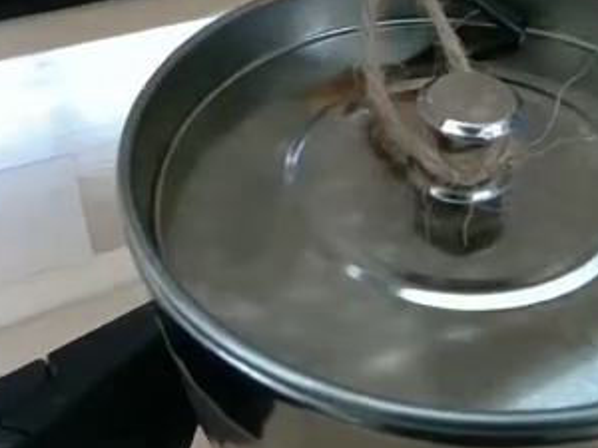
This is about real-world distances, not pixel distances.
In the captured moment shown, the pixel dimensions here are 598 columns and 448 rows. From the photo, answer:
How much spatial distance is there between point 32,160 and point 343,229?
0.517ft

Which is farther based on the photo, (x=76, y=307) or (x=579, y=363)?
(x=76, y=307)

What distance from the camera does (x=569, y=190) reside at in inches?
3.70

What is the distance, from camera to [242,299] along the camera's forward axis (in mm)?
85

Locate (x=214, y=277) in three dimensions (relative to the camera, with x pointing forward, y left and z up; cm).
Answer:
(8.8, 1.1, -0.7)

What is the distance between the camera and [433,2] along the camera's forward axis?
0.379ft

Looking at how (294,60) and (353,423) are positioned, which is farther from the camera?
(294,60)

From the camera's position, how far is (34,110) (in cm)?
23.7

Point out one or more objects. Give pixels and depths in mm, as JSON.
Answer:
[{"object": "silver tin", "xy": [473, 265], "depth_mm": 85}]

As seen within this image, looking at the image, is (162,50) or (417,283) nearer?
(417,283)

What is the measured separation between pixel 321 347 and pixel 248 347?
1.5 centimetres

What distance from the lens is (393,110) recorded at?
0.10 m

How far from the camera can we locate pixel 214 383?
0.237 ft

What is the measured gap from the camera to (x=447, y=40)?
0.370ft

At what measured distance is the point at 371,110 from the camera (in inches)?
4.18

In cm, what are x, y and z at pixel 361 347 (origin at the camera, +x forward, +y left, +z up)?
(7.8, -0.8, -1.5)

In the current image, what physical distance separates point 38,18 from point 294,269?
0.24m

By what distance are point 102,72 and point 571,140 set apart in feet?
0.64
